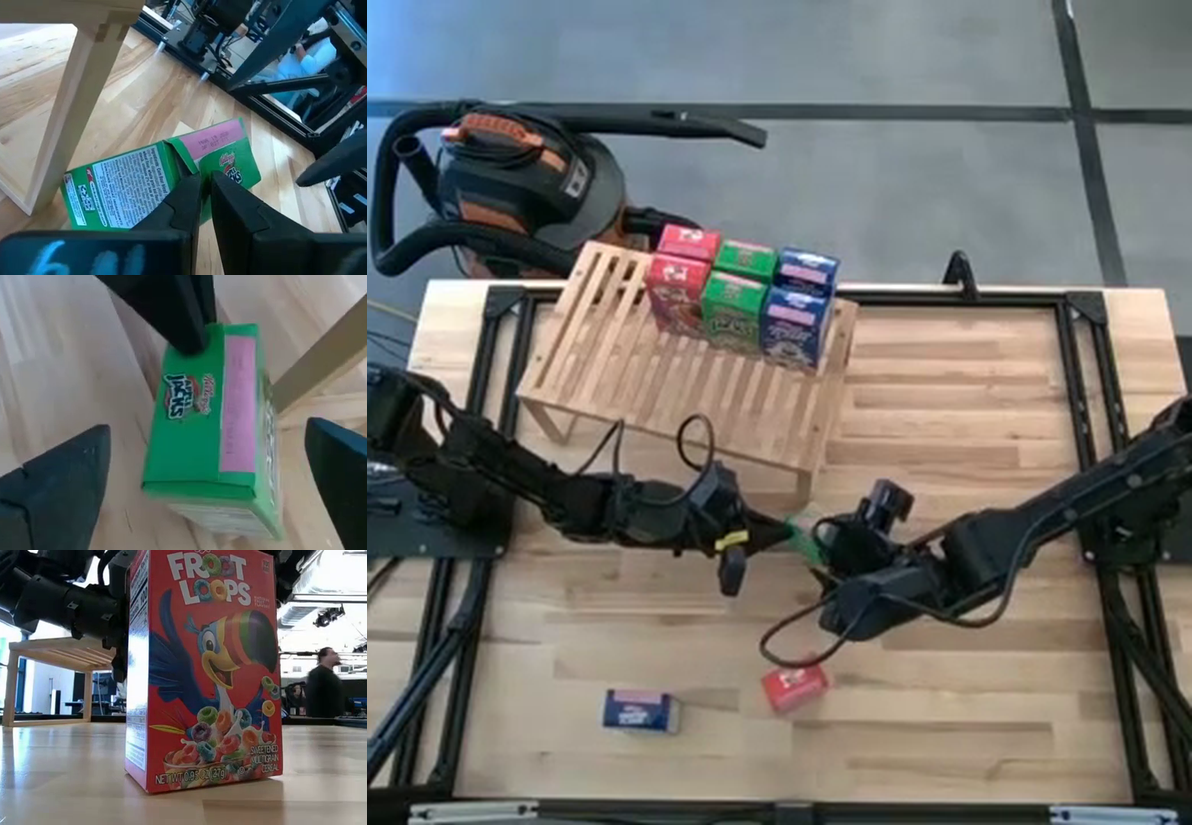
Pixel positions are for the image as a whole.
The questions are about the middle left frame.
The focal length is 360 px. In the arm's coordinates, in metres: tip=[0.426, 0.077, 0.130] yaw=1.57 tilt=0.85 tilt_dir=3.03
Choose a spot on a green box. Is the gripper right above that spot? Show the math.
Green box: at (214, 421)
Where the gripper would land: (201, 445)
Offset right in the image ≈ 0.005 m
Offset up in the image ≈ 0.009 m
Image right, in the arm's axes = (cos(yaw), sin(yaw)) = (cos(1.57), sin(1.57)) = (0.001, 1.000)
Image up, in the arm's axes = (-sin(yaw), cos(yaw)) = (-1.000, 0.001)
Move = offset right * image right + offset up * image up = 0.005 * (0.001, 1.000) + 0.009 * (-1.000, 0.001) = (-0.009, 0.005) m
Target = tip + move = (0.426, 0.077) + (-0.009, 0.005) = (0.417, 0.082) m
Length of the move = sqrt((-0.009)^2 + 0.005^2) = 0.010 m
Lined up (within 0.02 m)? 0.010 < 0.02, so yes
